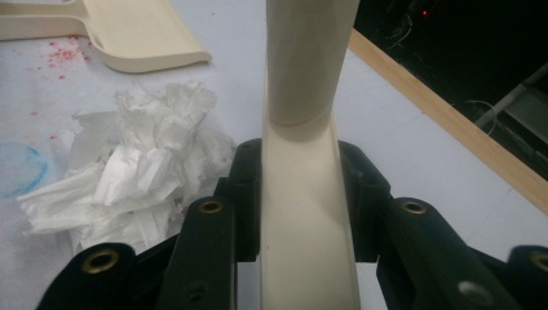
Between the surface at column 498, row 110 and the surface at column 308, row 180, which is further from where the shot was taken?
Answer: the surface at column 498, row 110
depth from camera for the surface at column 526, row 154
Answer: 1.405m
How far is the surface at column 383, row 122 from where the picture was taken?
Answer: 0.311m
How much distance separates the camera from the surface at column 392, row 169?
Answer: 0.269m
Which object has the greater depth, the surface at column 442, row 128 or the surface at column 138, row 160?
Answer: the surface at column 442, row 128
